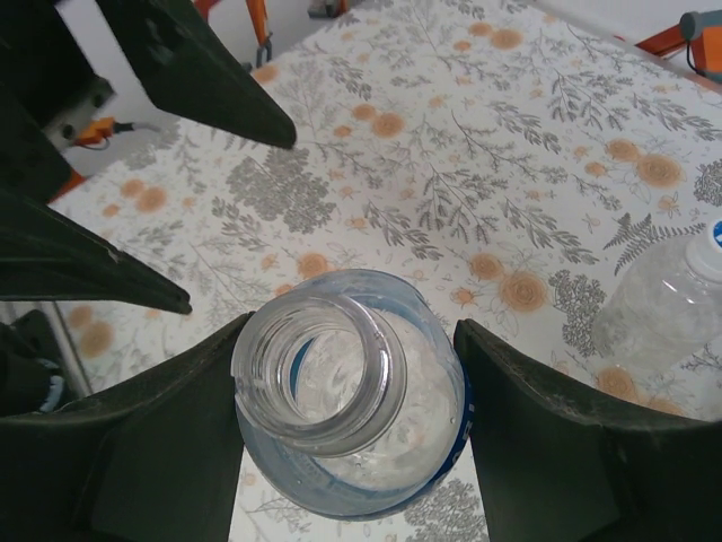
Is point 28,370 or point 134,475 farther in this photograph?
point 28,370

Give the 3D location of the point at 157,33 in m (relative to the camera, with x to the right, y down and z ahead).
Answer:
(-0.078, -0.089, 0.167)

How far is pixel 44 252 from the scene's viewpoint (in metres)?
0.13

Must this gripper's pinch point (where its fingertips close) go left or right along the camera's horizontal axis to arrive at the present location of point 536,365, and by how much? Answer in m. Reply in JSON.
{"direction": "right", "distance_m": 0.041}

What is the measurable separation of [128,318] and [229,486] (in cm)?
42.0

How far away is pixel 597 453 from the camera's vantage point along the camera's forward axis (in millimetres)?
58

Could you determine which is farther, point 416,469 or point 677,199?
point 677,199

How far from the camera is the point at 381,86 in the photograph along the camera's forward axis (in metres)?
0.57

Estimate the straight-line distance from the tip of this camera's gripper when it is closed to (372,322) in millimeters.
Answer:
42

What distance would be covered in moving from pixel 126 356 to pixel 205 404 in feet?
1.37

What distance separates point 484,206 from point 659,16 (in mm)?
326

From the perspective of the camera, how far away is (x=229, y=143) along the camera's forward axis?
572 millimetres

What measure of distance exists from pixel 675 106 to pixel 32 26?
1.852ft

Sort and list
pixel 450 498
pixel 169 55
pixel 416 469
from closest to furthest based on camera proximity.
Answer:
pixel 416 469 → pixel 169 55 → pixel 450 498

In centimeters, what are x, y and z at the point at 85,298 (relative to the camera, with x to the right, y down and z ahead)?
(-9.8, 1.0, 15.4)

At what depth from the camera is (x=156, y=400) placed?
0.08 metres

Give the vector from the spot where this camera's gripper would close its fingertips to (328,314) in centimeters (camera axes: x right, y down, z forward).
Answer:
(-0.7, -0.8, -3.7)

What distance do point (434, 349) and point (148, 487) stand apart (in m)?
0.07

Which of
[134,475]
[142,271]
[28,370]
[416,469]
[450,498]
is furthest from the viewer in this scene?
[28,370]

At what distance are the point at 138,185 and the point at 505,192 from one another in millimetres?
451

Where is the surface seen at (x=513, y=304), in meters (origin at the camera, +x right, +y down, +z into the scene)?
(0.137, 0.032, 0.404)

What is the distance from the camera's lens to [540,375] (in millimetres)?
93

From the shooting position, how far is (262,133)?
19.0 cm

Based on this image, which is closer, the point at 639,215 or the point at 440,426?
the point at 440,426

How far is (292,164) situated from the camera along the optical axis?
53.6 centimetres

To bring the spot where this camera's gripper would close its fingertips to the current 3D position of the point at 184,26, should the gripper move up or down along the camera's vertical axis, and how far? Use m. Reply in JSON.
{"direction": "up", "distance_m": 0.108}

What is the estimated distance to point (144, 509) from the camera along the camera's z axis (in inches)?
2.78
